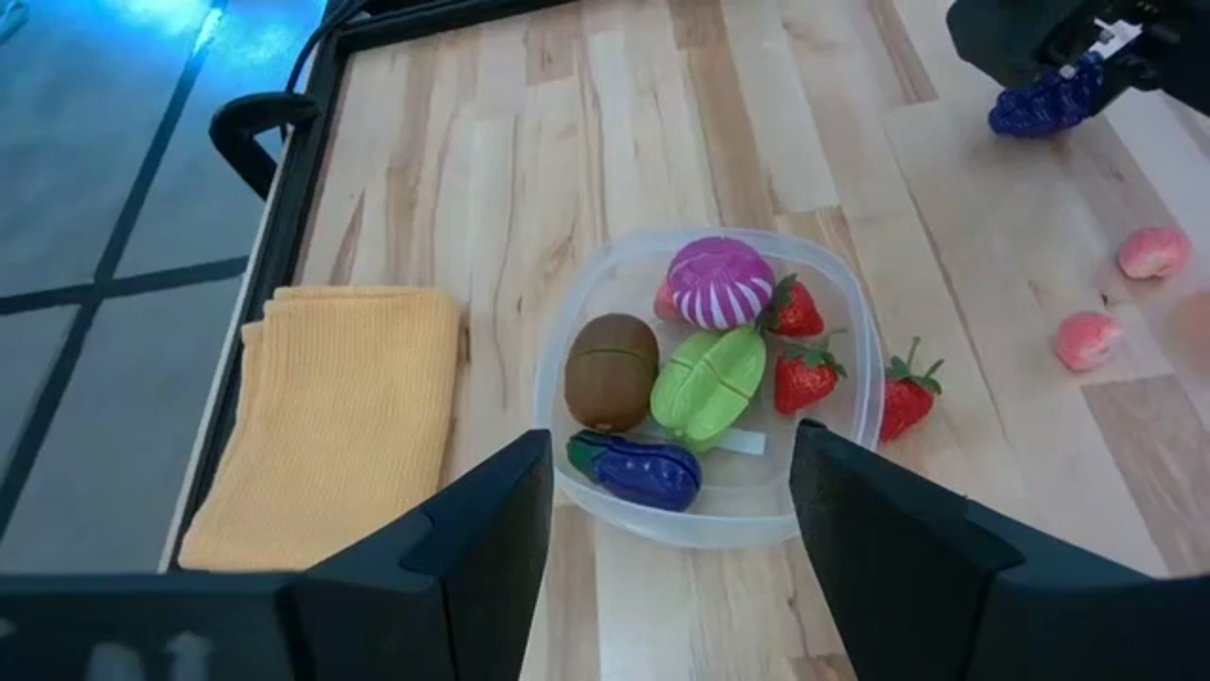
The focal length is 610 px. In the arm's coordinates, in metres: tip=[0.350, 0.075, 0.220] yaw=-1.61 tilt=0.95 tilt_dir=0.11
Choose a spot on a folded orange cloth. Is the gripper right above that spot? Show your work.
Folded orange cloth: pixel (331, 426)
Going straight down, the gripper lands at: (728, 639)
Error right in the image ≈ -0.220 m
Error up in the image ≈ 0.115 m
Image right, in the arm's axes = (cos(yaw), sin(yaw)) = (cos(-1.61), sin(-1.61)) = (-0.039, -0.999)
Image up, in the arm's axes = (-sin(yaw), cos(yaw)) = (0.999, -0.039)
Move = error right × image right + error up × image up = -0.220 × (-0.039, -0.999) + 0.115 × (0.999, -0.039) = (0.123, 0.215) m
Goal = tip + move = (0.350, 0.075) + (0.123, 0.215) = (0.473, 0.290) m
Distance to move = √(0.123² + 0.215²) = 0.248 m
Lined up (within 0.02 m)? 0.248 ≥ 0.02, so no
